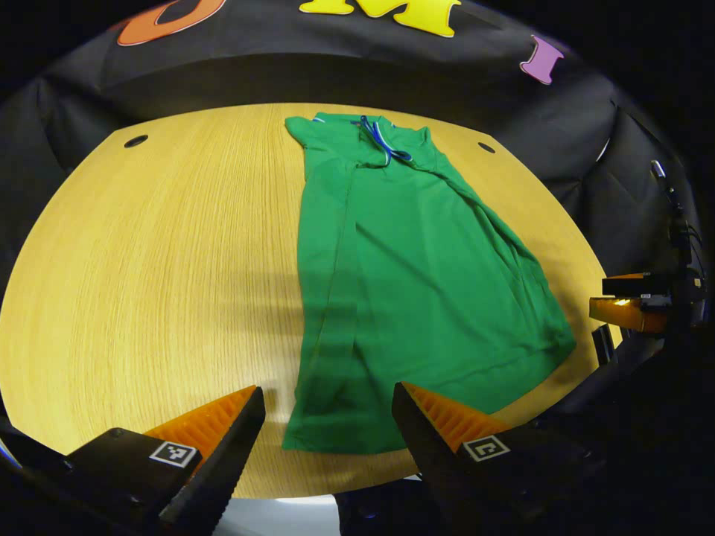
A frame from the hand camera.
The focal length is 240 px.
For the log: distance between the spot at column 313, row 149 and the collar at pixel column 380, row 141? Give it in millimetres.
They're about 100 mm apart.
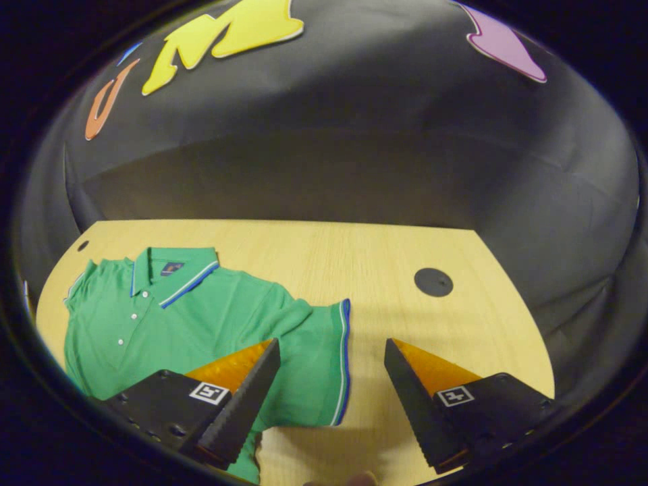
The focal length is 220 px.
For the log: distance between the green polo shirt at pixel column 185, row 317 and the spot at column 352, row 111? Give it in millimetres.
They're about 343 mm apart.
